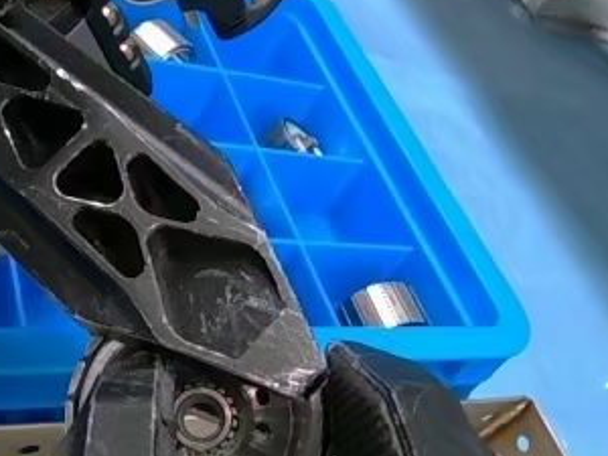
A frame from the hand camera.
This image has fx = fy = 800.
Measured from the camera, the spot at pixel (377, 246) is 32.5 cm away.
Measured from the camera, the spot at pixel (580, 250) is 47.1 cm away.
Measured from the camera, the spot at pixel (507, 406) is 30.8 cm away.
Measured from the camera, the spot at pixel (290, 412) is 9.6 cm away.
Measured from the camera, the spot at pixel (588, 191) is 52.6 cm away.
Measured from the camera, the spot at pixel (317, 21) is 40.0 cm away.
